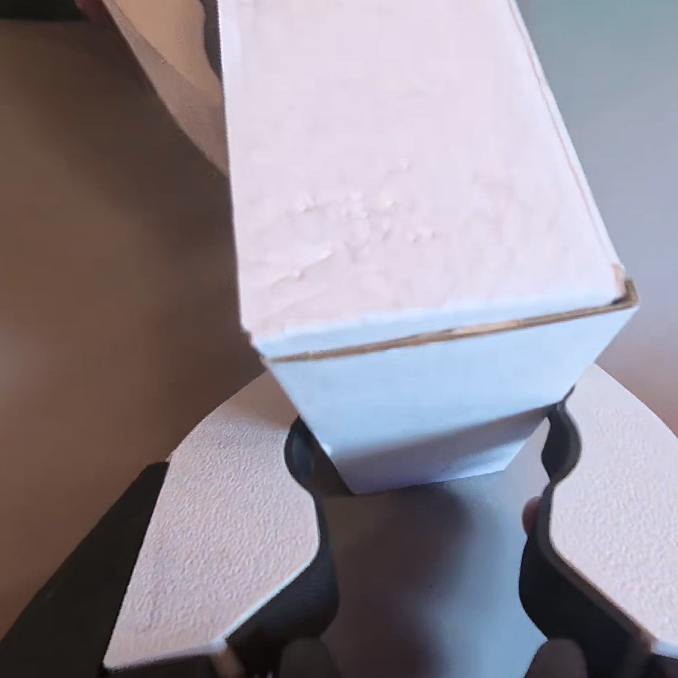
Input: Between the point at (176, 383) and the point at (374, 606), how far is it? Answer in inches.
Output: 4 in
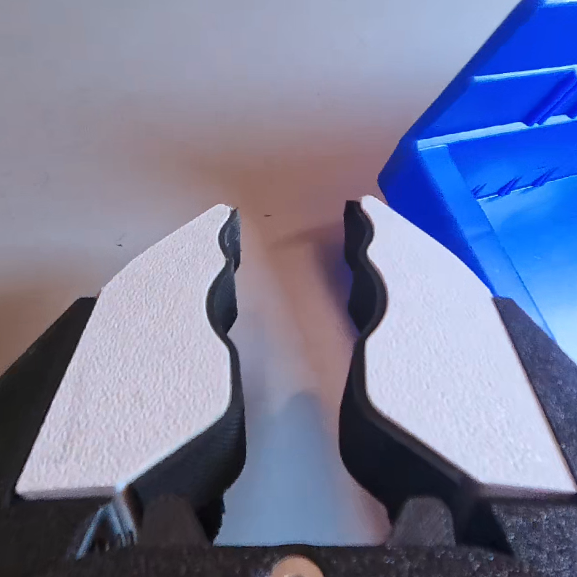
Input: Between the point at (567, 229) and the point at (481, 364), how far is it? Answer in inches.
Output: 7 in
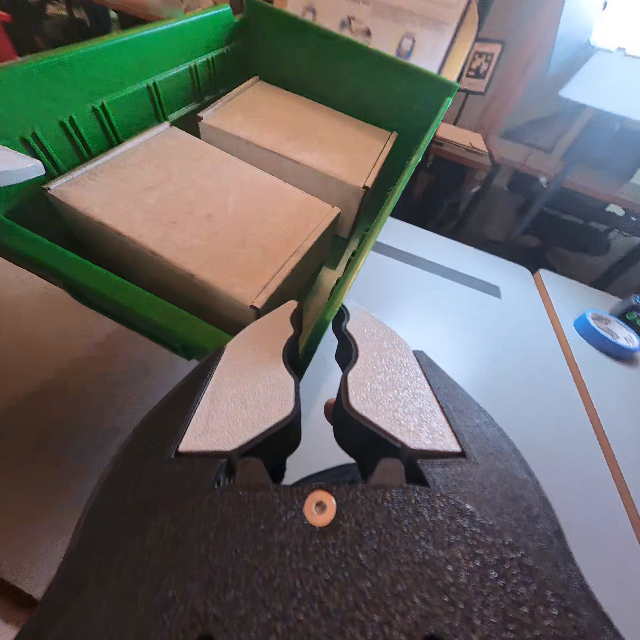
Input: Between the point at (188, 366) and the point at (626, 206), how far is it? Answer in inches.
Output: 78 in
